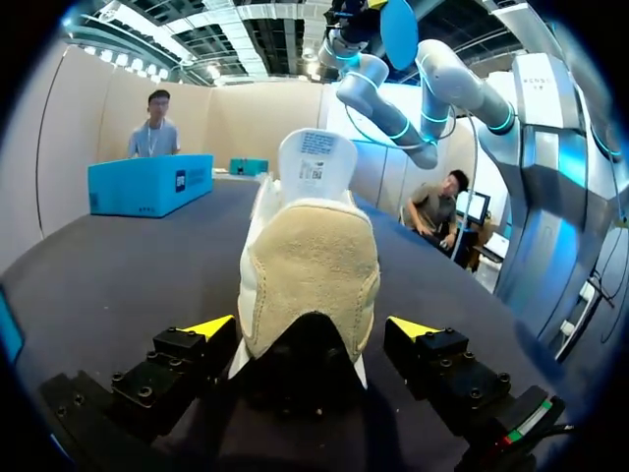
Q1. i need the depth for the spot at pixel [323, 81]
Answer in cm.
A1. Approximately 392 cm.

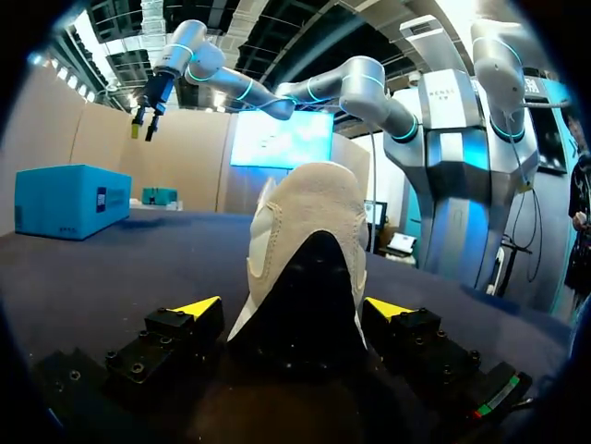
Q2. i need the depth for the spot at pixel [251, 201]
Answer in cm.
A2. Approximately 229 cm.

